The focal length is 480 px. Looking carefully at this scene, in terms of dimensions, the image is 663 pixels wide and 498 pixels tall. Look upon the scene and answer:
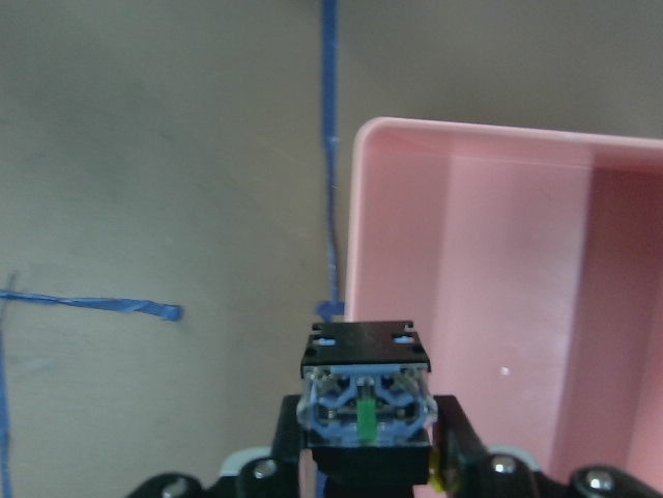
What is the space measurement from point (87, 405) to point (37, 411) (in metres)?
0.037

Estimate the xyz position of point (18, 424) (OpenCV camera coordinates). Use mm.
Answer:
(-232, 128, 353)

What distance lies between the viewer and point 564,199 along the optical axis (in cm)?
32.9

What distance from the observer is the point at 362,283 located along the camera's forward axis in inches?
13.19

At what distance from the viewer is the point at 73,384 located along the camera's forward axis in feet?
1.141

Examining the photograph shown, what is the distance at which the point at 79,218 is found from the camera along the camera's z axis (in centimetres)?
32.7

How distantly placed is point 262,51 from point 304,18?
34 mm

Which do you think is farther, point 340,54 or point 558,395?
point 558,395

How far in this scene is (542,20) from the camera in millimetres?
309

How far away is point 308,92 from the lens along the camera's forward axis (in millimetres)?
315

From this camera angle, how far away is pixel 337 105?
1.039ft

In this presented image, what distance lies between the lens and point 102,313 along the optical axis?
339 mm

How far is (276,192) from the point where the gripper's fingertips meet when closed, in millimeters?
199

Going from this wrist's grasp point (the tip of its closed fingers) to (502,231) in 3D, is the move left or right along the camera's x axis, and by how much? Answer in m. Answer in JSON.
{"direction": "right", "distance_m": 0.105}

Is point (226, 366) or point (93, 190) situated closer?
point (93, 190)

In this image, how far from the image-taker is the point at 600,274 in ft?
1.110

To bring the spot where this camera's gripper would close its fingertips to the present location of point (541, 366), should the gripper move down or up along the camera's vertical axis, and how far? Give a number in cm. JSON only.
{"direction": "down", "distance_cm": 2.6}

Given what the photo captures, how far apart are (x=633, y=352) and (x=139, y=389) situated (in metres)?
0.360

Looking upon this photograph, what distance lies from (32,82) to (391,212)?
250 mm

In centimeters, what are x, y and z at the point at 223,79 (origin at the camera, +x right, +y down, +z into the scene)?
(-7.1, -11.2, 31.3)

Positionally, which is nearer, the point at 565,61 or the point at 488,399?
the point at 565,61

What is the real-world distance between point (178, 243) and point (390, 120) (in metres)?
0.180

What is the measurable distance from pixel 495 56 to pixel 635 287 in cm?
19.0

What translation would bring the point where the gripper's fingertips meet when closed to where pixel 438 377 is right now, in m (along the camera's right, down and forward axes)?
(0.065, 0.034, 0.188)

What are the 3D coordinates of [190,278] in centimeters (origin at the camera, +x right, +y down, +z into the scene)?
(-9.9, 1.9, 33.6)
